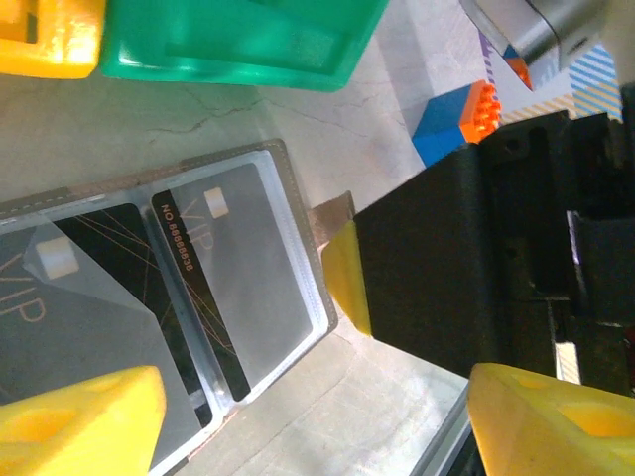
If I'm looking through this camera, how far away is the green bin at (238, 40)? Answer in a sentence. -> The camera is 13.9 centimeters from the green bin at (238, 40).
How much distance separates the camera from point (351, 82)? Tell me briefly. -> Maybe 25.7 centimeters.
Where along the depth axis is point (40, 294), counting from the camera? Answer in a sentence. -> It's 11.0 centimeters away.
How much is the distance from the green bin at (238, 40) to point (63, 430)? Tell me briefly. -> 12.9 centimeters or so.
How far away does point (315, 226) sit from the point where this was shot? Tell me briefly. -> Roughly 21.0 centimeters.
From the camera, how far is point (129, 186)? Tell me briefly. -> 14.0 centimeters, roughly.
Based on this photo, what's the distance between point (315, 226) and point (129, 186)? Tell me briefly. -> Straight line: 9.8 centimeters.
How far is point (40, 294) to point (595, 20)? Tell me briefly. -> Around 17.1 centimeters.
